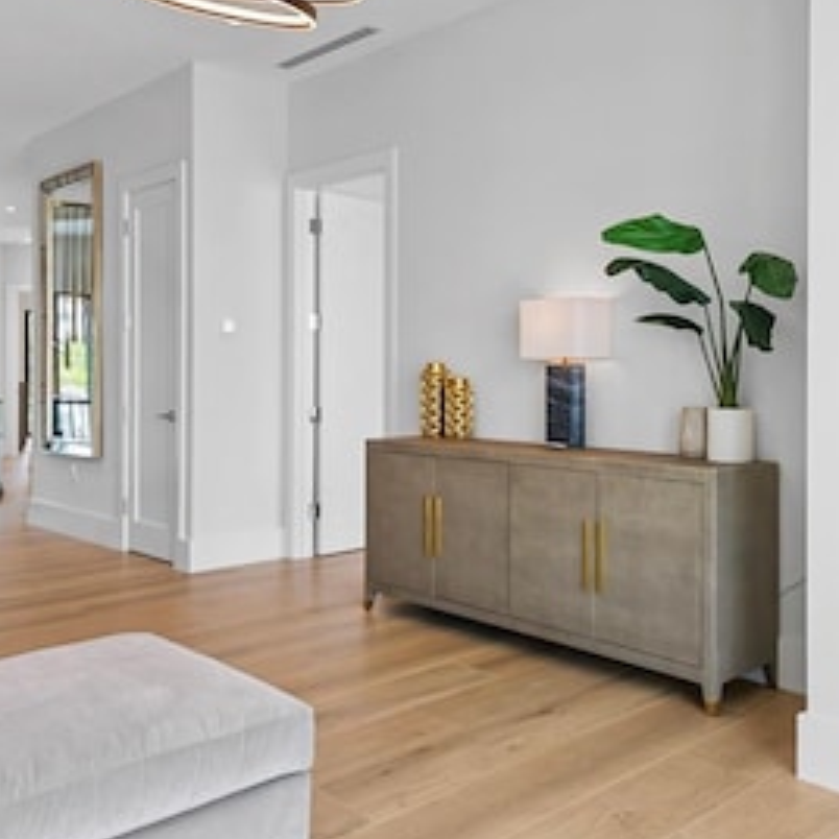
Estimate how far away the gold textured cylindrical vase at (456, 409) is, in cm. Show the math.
Opposite edges: (458, 374), (458, 439)
Actual size ≈ 32.8 cm
Apparent size = 439 − 374 = 65 px
Focal length ≈ 1030 px
Distance = focal length × actual size / apparent size = 1030 × 32.8 / 65 = 519.8 cm
